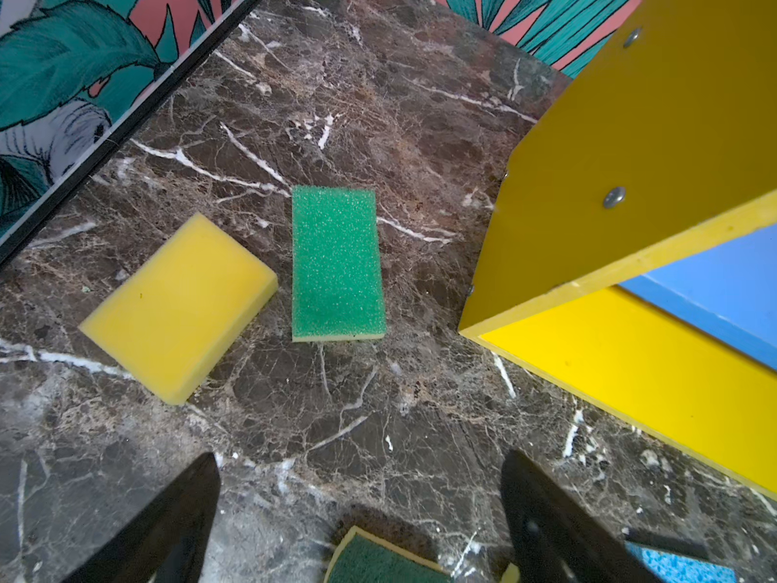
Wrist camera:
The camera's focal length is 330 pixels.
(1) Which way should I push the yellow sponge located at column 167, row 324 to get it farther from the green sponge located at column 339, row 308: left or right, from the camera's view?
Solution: left
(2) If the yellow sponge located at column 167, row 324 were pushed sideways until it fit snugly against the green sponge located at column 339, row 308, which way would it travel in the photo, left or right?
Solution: right
